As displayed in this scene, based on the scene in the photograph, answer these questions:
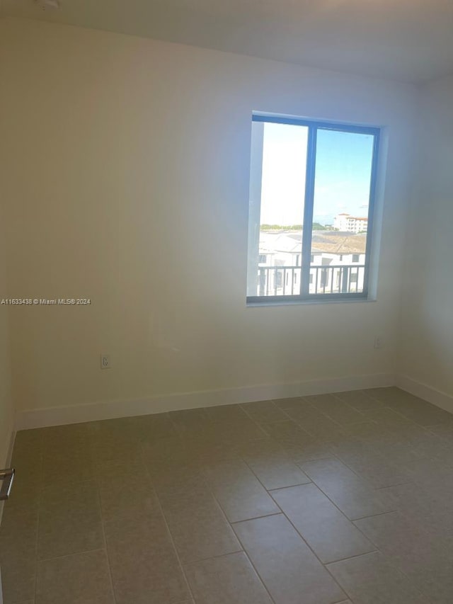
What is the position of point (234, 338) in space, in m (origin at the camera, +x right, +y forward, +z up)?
(0.07, 3.62, -0.29)

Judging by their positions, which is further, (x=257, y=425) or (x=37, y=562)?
(x=257, y=425)

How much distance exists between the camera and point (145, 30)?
289cm

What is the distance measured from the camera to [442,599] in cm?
177

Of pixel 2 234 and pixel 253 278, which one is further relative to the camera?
pixel 253 278

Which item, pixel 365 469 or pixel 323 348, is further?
pixel 323 348

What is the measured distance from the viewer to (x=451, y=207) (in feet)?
11.8

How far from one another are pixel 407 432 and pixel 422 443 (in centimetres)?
18

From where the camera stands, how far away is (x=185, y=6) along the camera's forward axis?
2.50 metres

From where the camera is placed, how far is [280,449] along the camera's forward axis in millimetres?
2936

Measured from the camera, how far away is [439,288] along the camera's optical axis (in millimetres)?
3758

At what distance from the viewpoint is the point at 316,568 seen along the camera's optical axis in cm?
192

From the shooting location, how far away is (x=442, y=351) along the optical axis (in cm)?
375

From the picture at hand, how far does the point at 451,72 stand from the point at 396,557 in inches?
134

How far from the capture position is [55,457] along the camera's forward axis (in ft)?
9.08

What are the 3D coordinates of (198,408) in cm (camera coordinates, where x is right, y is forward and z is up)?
(-22, 357, -84)

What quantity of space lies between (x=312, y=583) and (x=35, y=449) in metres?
1.87

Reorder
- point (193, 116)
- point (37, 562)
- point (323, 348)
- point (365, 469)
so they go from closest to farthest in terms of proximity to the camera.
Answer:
point (37, 562)
point (365, 469)
point (193, 116)
point (323, 348)

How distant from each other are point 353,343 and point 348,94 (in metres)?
2.09

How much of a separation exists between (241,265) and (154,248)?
27.5 inches

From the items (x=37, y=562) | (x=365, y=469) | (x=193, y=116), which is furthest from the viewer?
(x=193, y=116)

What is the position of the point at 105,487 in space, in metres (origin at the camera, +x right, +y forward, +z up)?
(-0.66, 2.47, -1.01)

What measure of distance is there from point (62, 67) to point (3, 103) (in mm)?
434
